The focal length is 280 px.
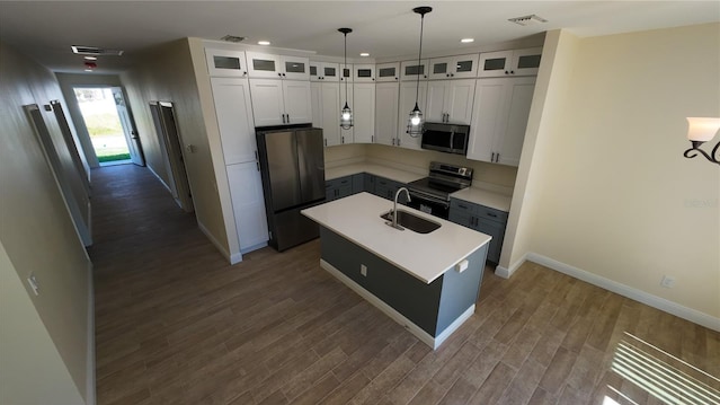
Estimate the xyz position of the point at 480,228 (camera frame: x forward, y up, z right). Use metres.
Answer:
(3.74, -0.34, 1.59)

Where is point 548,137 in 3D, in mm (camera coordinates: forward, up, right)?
(3201, 734, 2119)

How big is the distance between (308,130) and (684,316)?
471 cm

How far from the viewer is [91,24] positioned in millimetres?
2267

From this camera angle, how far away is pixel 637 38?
8.80 ft

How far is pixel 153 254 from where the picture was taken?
407cm

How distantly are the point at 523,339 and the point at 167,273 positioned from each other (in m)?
4.15

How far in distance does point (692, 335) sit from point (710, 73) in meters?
2.40

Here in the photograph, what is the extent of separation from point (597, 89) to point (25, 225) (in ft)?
16.5

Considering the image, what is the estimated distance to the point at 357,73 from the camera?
4.76 m

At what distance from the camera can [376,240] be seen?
101 inches

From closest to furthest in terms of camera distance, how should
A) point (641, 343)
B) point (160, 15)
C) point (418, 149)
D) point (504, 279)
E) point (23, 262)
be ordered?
point (23, 262)
point (160, 15)
point (641, 343)
point (504, 279)
point (418, 149)

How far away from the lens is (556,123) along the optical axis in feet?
10.6

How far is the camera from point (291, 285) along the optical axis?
3422 mm

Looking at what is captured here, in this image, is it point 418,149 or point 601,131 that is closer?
point 601,131

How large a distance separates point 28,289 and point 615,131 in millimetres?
4941

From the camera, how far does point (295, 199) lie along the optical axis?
13.5 ft

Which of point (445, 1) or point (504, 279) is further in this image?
point (504, 279)

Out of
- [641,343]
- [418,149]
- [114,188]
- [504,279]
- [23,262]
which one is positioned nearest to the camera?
[23,262]

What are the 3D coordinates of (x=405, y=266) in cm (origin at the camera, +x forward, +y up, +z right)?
(219, -50, 35)

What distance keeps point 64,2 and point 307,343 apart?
9.87ft

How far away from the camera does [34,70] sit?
4.34 metres

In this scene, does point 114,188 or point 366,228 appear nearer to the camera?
point 366,228
